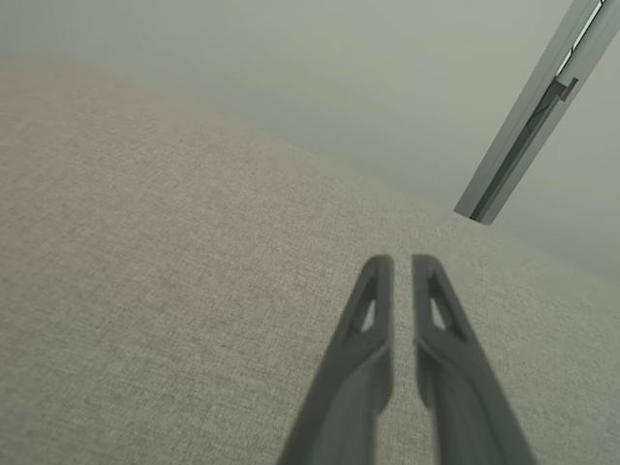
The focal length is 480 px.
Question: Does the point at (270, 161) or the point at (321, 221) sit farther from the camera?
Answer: The point at (270, 161).

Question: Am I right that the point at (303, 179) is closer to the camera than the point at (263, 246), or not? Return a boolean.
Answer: False

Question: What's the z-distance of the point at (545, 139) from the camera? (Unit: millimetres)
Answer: 659 mm.

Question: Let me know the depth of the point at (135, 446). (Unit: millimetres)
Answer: 185 mm.

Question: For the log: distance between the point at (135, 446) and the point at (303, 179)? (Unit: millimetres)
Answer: 244 mm.

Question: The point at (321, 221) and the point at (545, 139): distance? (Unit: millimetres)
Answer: 485 mm.

